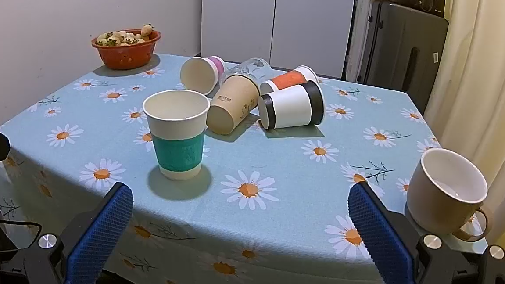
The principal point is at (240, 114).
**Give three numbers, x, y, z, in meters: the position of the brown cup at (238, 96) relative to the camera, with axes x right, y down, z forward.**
(0.000, -0.023, 0.404)

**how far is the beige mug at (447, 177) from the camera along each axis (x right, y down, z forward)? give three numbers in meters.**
(0.278, 0.087, 0.270)

